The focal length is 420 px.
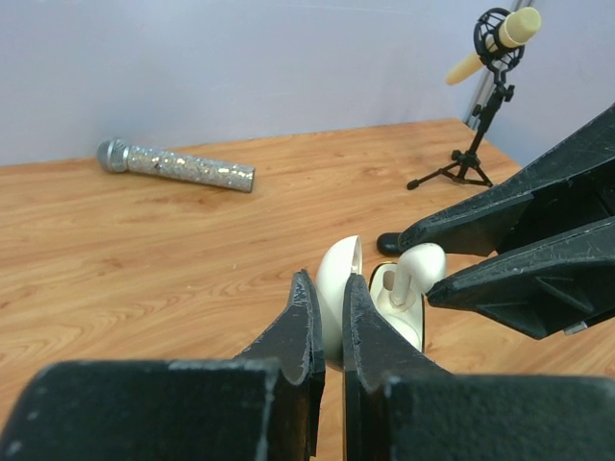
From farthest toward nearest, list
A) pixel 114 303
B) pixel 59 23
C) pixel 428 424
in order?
pixel 59 23 > pixel 114 303 > pixel 428 424

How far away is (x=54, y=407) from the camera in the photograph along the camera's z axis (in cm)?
3.4

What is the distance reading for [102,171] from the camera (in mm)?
653

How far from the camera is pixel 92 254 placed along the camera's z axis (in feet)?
1.75

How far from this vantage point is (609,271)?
14.1 cm

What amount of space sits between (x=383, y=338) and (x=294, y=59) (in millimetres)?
712

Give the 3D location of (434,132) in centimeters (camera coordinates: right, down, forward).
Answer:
(29.4, -22.7, 93.7)

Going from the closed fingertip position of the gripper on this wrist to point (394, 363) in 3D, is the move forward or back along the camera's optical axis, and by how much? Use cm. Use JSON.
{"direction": "back", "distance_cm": 7.6}

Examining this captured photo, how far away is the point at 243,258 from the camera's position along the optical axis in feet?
1.85

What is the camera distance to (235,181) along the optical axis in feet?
2.13

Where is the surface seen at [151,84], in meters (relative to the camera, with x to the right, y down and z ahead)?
(-0.234, -0.221, 0.645)

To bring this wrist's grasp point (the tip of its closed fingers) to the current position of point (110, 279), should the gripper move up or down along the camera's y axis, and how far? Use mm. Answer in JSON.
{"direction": "down", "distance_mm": 40}

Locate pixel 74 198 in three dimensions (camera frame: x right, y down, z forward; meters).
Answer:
(-0.323, -0.045, 0.602)

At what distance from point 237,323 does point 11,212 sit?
0.34 metres

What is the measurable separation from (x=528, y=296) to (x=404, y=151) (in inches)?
28.50

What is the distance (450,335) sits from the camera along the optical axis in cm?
51.5

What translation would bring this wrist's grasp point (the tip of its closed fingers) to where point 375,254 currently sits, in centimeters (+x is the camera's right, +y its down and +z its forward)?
(9.0, 1.6, 45.6)

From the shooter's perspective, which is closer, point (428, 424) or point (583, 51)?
point (428, 424)

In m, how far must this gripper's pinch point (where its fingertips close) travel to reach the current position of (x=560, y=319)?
0.10

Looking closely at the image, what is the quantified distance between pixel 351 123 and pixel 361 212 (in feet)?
0.92

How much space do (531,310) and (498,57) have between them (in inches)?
24.49

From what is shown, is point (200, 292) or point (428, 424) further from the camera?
point (200, 292)

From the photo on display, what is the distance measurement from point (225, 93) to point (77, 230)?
31.7cm

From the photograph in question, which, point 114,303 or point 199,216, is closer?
point 114,303

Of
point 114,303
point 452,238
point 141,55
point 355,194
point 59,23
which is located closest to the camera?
point 452,238

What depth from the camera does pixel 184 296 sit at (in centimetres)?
50.5

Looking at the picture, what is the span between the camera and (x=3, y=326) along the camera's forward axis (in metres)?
0.45
